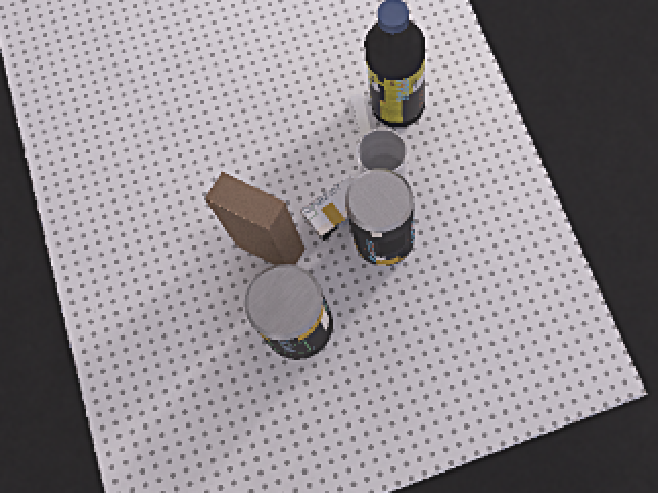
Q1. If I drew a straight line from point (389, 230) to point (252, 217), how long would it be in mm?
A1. 129 mm.

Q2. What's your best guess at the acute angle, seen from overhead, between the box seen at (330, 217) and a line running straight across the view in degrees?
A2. 35 degrees.

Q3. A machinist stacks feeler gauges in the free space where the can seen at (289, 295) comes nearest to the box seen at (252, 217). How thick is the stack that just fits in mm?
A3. 21 mm.

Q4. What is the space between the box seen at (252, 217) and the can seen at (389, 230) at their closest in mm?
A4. 54 mm.

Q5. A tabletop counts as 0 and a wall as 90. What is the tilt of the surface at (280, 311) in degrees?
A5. 0 degrees.

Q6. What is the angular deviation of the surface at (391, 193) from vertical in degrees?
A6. 90 degrees.

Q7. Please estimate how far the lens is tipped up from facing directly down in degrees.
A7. 19 degrees.

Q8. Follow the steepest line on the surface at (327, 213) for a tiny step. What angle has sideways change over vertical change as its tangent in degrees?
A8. 89 degrees.

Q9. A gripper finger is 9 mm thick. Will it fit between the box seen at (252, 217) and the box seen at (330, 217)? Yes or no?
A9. Yes.

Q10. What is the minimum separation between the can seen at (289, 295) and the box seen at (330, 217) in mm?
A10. 58 mm.

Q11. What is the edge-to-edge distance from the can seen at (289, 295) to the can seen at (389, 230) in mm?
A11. 62 mm.

